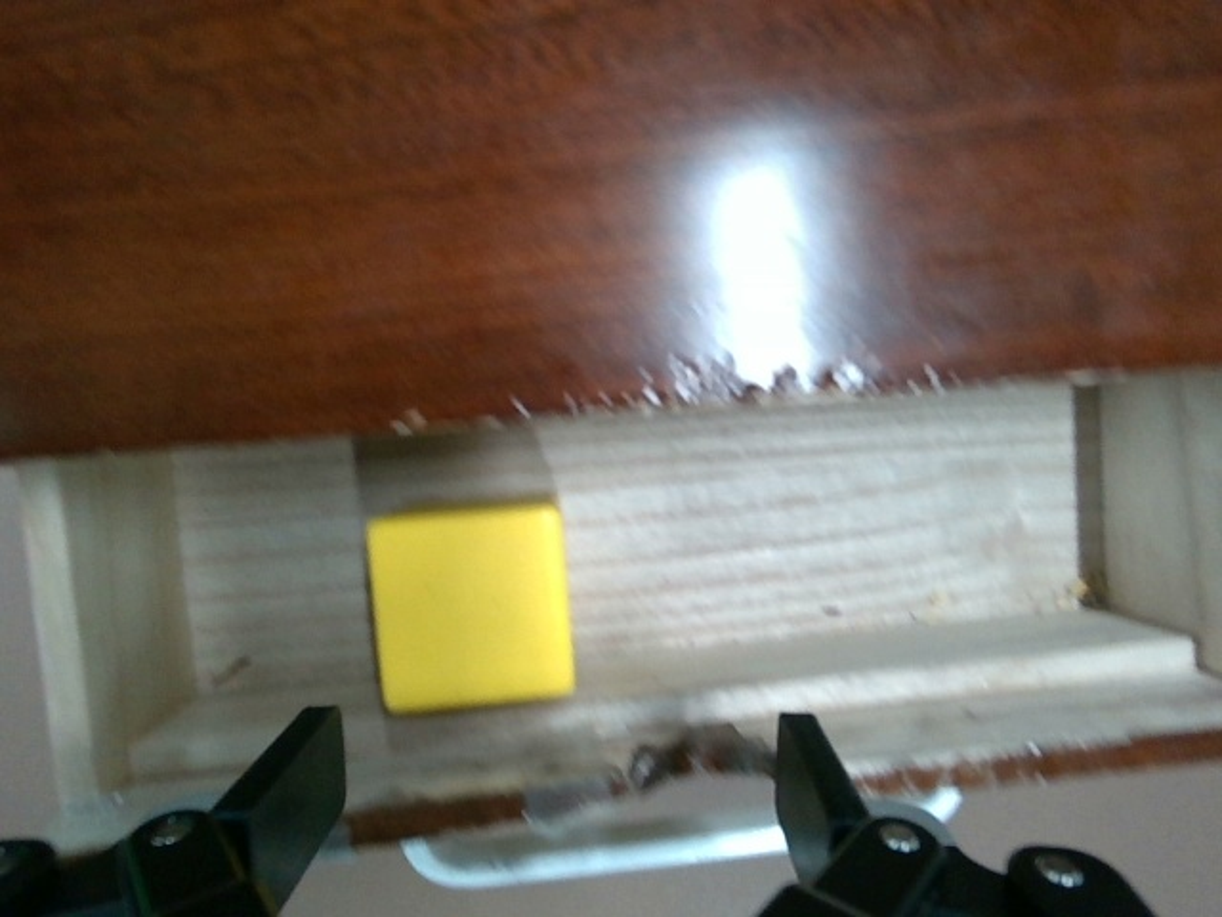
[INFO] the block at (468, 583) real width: 5 cm.
